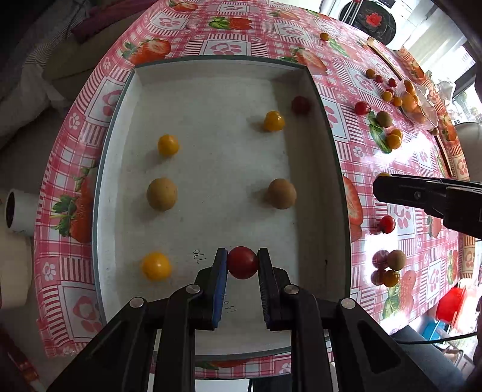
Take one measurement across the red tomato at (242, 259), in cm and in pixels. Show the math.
Actual size ~ 2.1 cm
Endpoints: (242, 246), (242, 279)
Apparent size = 279 - 246 = 33 px
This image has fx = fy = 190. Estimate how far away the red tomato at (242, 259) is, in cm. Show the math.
Depth = focal length * actual size / apparent size = 190 * 2.1 / 33 = 12.1 cm
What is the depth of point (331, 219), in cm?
15.7
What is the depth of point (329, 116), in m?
0.200
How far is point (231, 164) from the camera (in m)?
0.167
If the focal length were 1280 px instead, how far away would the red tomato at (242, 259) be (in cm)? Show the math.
Depth = focal length * actual size / apparent size = 1280 * 2.1 / 33 = 81.5 cm
